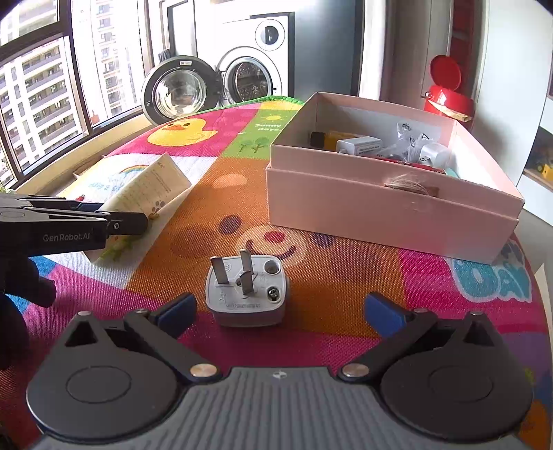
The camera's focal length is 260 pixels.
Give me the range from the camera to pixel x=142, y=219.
7.6 inches
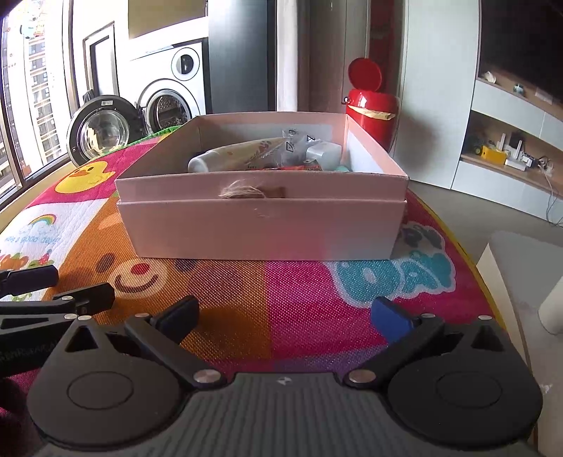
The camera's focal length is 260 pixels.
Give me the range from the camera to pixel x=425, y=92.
46.7 inches
